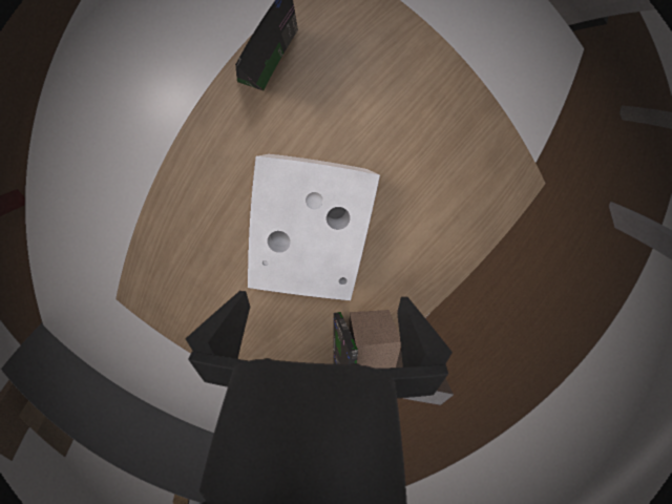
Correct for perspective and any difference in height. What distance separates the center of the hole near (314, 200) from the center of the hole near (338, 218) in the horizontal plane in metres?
0.027
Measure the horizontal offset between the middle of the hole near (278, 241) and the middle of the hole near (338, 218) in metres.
0.059
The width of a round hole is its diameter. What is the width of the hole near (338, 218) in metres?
0.022
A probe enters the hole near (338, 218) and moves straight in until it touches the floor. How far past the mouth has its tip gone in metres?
0.035
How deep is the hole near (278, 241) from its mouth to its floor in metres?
0.018
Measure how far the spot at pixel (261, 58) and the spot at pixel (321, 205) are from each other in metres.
0.146
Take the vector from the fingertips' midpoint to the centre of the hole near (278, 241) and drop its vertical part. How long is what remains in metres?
0.039
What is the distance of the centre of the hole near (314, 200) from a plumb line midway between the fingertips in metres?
0.042
